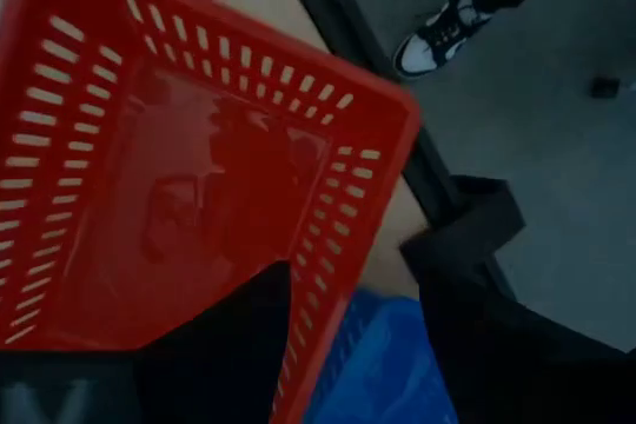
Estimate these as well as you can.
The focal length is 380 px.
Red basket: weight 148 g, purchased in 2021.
How far is the red basket located at (172,201) laterally from where the fingertips are? Write numbers in words.
left eight centimetres
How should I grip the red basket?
Pinch it by the rim.
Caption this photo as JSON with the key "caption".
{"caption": "An empty red slotted basket beside a shiny blue object, seen past dark gripper fingers"}
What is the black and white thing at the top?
It is a sneaker on someone's foot.
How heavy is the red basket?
148 g
